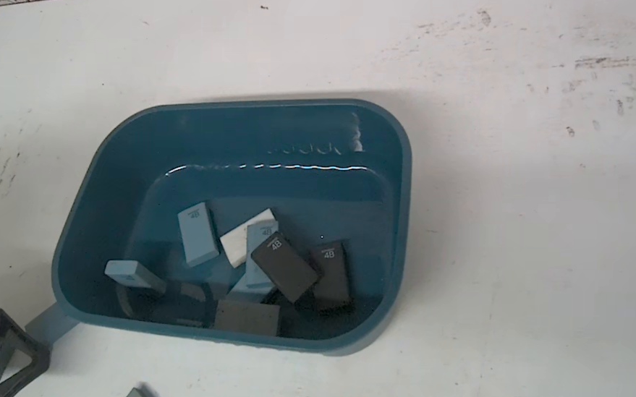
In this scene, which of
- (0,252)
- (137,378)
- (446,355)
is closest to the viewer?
(446,355)

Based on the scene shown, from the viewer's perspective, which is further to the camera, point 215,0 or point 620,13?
point 215,0

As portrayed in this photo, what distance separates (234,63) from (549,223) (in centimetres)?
31.7

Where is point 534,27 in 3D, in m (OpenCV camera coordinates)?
(0.184, -0.136, 0.422)

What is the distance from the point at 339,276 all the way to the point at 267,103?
130 mm

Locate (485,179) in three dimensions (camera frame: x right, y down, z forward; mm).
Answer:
(123, -13, 366)

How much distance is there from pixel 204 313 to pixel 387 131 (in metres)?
0.183

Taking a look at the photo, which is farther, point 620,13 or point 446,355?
point 620,13

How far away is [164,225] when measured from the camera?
16.09 inches

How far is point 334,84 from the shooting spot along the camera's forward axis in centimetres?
44.4

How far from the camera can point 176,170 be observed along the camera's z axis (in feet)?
1.410

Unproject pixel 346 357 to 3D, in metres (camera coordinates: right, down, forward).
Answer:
(0.019, 0.099, 0.328)

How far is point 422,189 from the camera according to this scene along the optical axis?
37.5 cm

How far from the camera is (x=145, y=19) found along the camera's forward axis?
55.6 cm

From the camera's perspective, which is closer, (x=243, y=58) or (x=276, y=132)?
(x=276, y=132)

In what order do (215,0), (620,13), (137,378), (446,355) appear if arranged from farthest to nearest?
(215,0)
(620,13)
(137,378)
(446,355)

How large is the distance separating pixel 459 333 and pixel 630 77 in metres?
0.230

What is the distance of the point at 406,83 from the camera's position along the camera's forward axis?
0.425 m

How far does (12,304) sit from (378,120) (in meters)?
0.342

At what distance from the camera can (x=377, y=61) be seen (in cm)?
44.6

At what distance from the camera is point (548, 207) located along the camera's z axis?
13.62 inches

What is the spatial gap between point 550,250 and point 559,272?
0.014 m

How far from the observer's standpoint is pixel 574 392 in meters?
0.291
